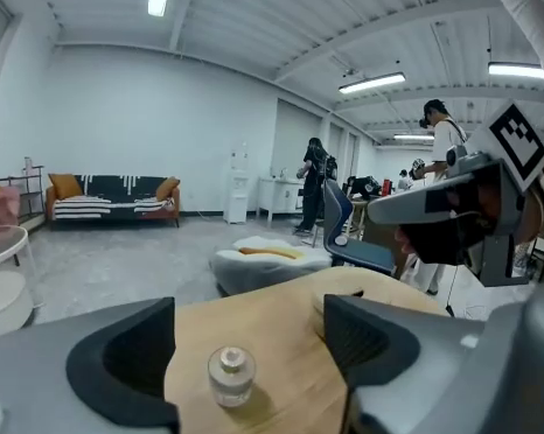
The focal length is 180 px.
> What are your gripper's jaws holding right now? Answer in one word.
Nothing
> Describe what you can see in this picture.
A small clear glass jar stands on a wooden table between the gripper's dark jaws, in a large white room with a sofa, an office chair and people in the background.
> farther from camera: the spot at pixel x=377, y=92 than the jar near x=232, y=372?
yes
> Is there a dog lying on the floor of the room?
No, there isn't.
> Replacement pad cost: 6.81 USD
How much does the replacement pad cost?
The replacement pad costs 6.81 USD.
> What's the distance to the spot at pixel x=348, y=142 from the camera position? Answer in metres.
approx. 5.04 metres
